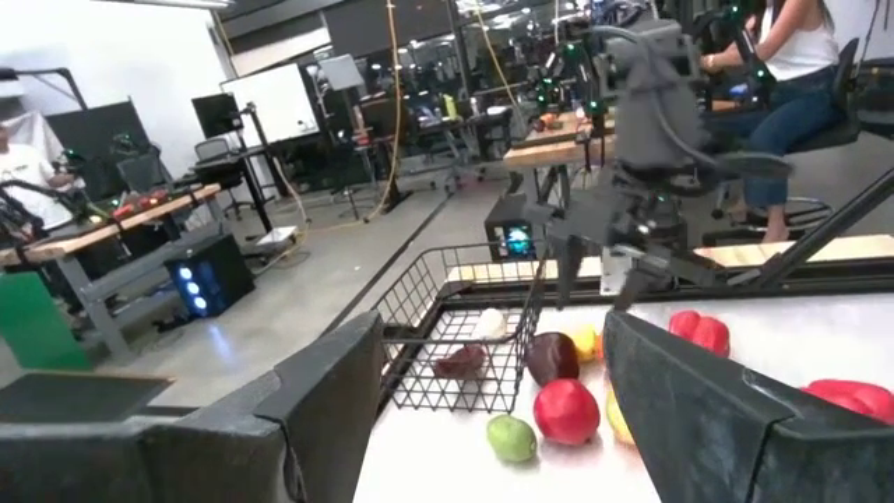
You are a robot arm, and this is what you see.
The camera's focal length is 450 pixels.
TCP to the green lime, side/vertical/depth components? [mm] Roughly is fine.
51 mm to the right, 281 mm down, 285 mm forward
